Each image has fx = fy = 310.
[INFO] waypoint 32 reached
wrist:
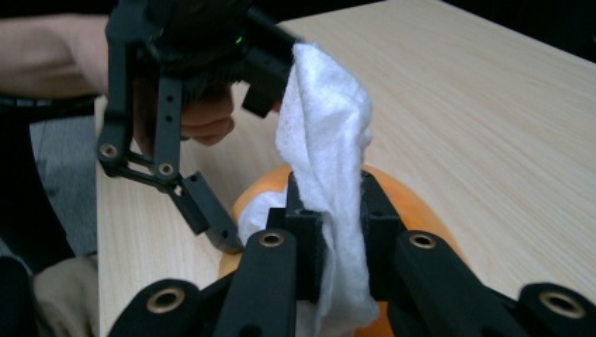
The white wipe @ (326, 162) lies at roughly 7.9 cm from the camera.
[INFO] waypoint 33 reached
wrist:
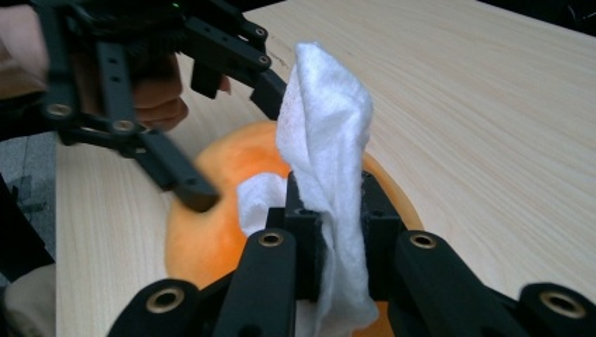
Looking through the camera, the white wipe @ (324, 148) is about 8.1 cm away.
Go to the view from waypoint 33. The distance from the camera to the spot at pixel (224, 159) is 13.5 cm.
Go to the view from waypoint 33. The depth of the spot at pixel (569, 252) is 19.2 cm.
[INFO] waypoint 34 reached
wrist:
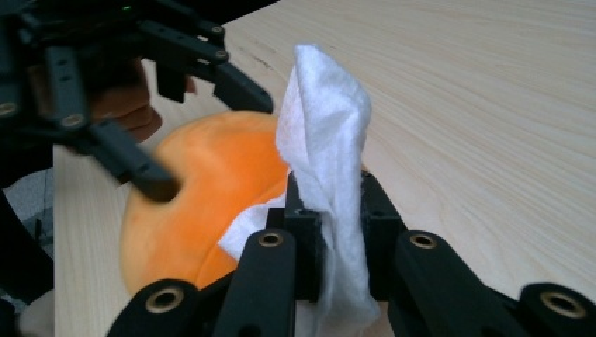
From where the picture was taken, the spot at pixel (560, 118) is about 23.5 cm away.
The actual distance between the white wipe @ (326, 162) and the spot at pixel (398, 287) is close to 3.5 cm.
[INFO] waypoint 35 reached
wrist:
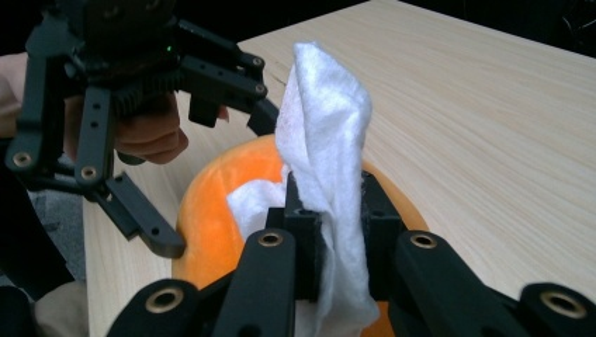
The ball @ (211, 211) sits 11.4 cm from the camera.
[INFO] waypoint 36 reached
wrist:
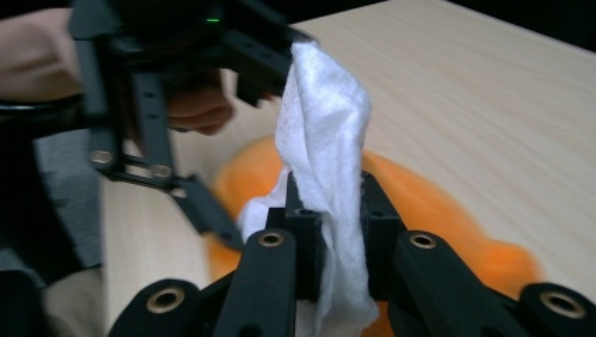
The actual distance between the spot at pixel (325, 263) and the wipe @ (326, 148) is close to 3.0 cm.
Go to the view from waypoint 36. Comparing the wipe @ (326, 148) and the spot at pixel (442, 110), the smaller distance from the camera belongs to the wipe @ (326, 148).
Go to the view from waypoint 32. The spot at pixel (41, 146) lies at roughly 132.6 cm from the camera.
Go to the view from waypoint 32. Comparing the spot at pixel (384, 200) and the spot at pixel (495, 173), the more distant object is the spot at pixel (495, 173).
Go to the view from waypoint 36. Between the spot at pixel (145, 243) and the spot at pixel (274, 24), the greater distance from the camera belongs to the spot at pixel (145, 243).
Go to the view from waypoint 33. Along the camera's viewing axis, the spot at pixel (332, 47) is 40.4 cm out.
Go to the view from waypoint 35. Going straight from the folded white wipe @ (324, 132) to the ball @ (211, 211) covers 5.7 cm.
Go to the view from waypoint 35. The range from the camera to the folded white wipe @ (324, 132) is 8.1 cm.
